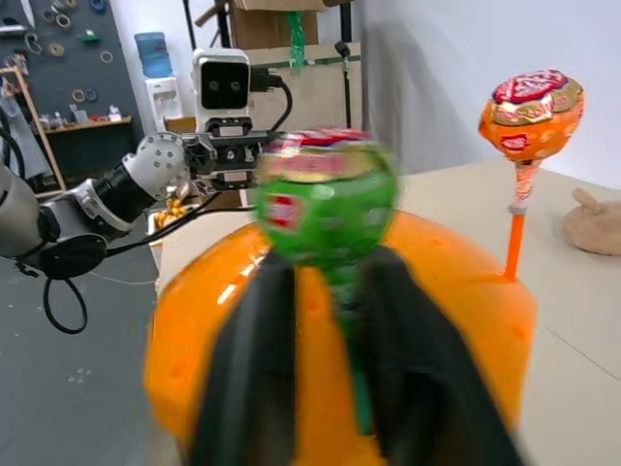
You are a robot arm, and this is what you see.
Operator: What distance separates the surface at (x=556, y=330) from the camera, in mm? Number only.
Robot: 385
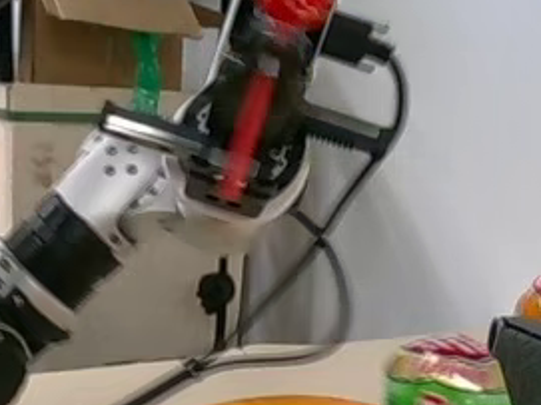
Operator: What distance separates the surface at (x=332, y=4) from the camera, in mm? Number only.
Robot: 320
